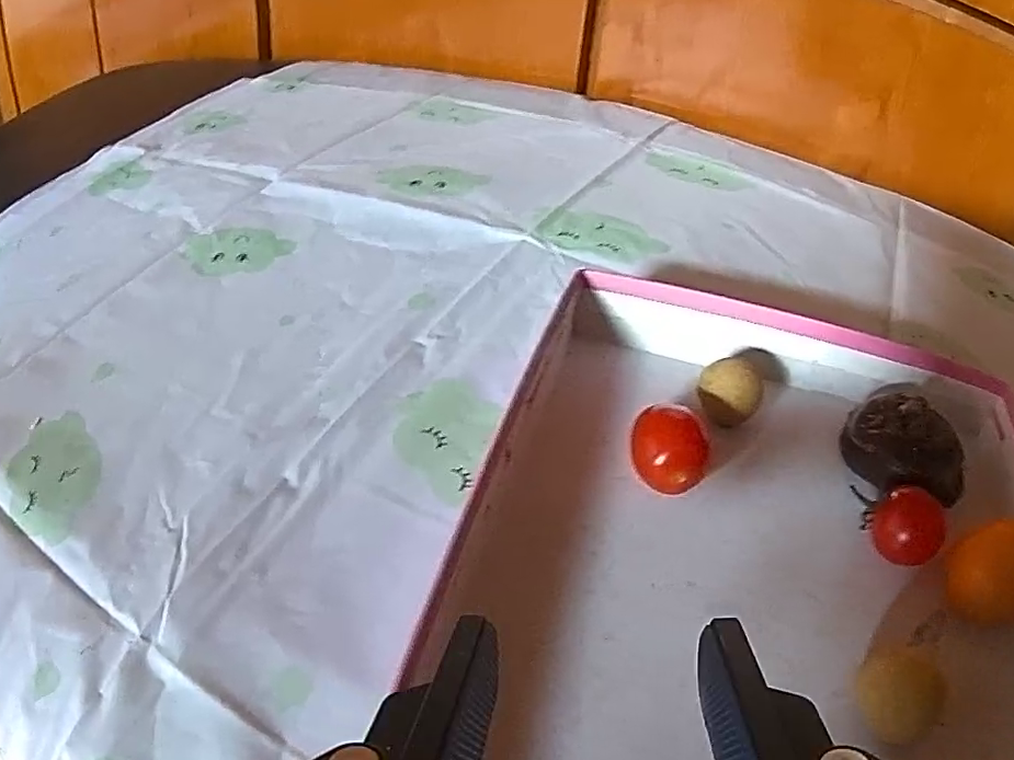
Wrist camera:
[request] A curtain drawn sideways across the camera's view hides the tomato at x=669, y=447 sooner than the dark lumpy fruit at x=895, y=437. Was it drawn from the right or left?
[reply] left
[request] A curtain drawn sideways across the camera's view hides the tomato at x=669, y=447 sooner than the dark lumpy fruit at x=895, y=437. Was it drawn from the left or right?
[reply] left
